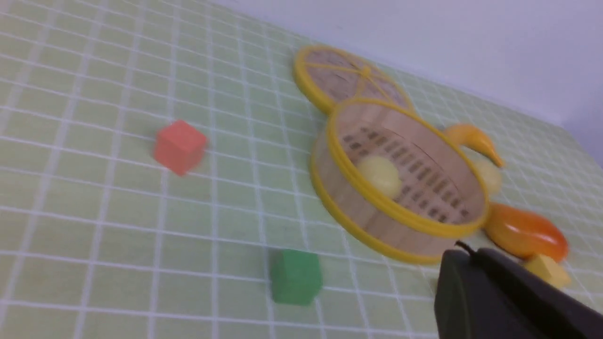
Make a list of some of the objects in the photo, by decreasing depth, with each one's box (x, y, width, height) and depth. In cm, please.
1. orange curved toy: [443, 123, 62, 45]; 73.8 cm
2. round wooden lid: [294, 46, 121, 68]; 67.3 cm
3. cream colored ball: [473, 159, 29, 37]; 66.2 cm
4. round wooden box: [310, 98, 179, 165]; 56.5 cm
5. orange toy vegetable: [485, 202, 84, 60]; 56.1 cm
6. yellow block: [523, 254, 48, 35]; 54.7 cm
7. cream colored ball: [357, 156, 45, 43]; 48.2 cm
8. red block: [154, 120, 52, 56]; 41.0 cm
9. green block: [270, 250, 53, 56]; 36.5 cm

